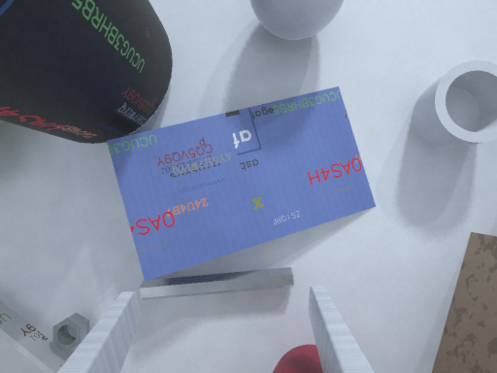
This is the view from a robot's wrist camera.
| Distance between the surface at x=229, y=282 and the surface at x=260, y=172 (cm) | 5.0 cm |
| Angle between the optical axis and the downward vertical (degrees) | 3° |
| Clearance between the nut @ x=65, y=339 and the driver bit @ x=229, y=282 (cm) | 3.0 cm |
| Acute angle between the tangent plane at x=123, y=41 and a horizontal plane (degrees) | 90° |
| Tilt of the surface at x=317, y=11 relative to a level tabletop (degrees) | 65° |
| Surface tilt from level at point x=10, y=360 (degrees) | 0° |
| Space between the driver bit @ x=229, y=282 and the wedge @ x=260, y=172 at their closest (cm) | 0.4 cm |
